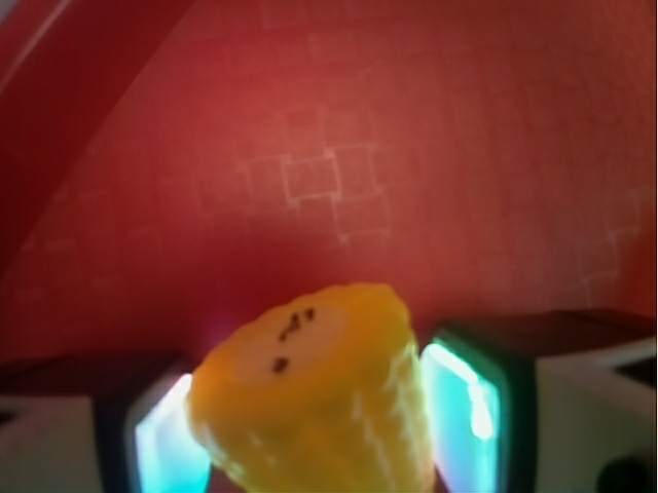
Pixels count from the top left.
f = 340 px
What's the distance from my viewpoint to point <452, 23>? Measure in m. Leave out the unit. 0.073
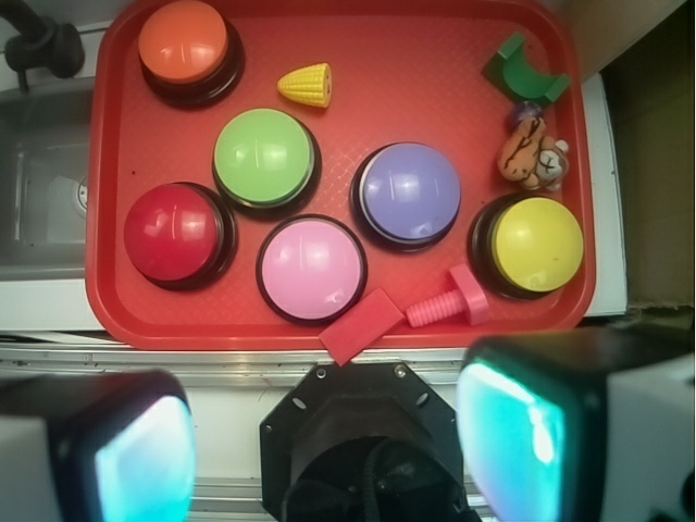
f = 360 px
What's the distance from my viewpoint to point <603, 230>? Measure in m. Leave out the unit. 0.299
